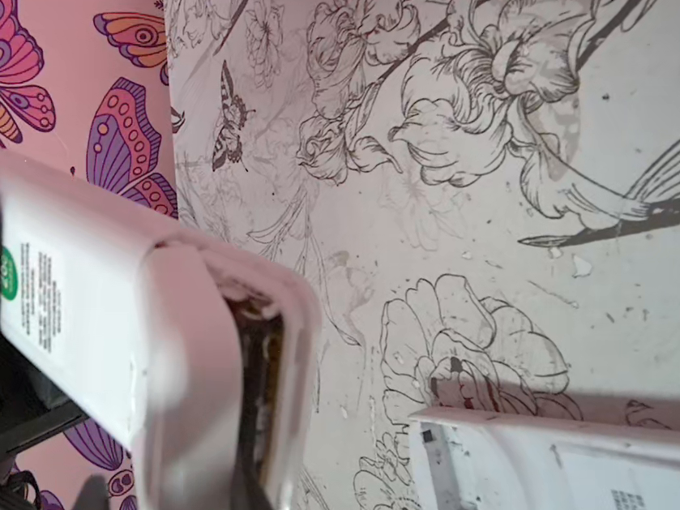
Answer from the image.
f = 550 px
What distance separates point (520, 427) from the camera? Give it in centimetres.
24.2 centimetres
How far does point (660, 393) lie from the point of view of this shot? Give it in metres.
0.218 metres
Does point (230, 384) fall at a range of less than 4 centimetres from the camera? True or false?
false
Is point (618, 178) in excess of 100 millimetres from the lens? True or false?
true
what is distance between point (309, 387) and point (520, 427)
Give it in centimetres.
15.6 centimetres
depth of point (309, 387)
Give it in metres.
0.106 metres
